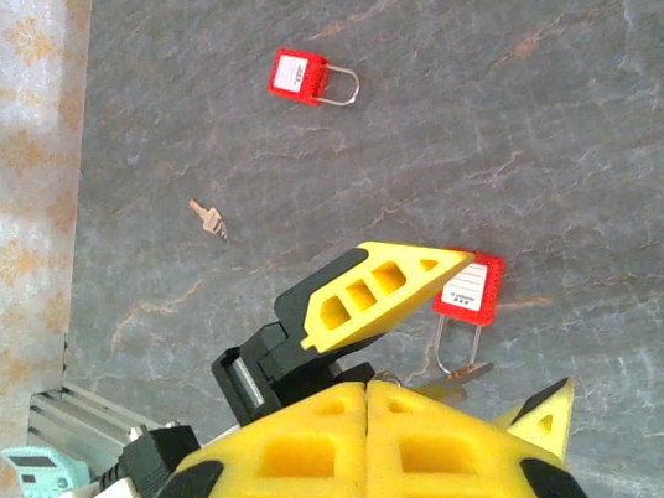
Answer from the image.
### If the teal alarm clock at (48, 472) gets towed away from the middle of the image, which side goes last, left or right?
right

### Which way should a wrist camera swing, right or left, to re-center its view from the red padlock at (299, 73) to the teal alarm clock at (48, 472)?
left

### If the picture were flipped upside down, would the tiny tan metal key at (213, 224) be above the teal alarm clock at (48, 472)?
no

